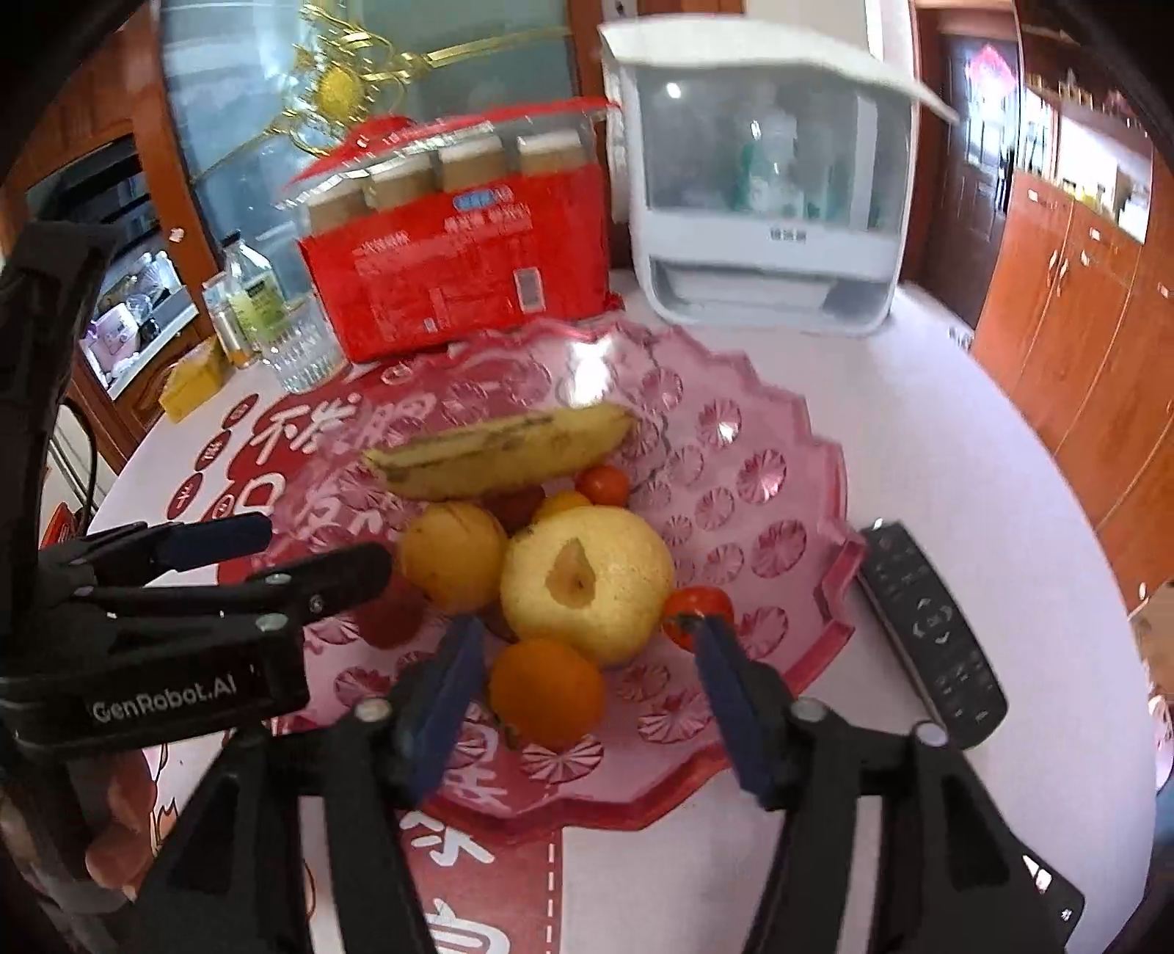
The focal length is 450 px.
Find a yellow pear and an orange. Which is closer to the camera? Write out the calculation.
Yellow pear: at (588, 573), depth ≈ 16.7 cm
Orange: at (547, 690), depth ≈ 13.9 cm
Comparison: 13.9 < 16.7
Closer: orange
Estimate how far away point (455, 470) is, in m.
0.199
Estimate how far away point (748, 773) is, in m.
0.067
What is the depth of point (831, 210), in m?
0.277
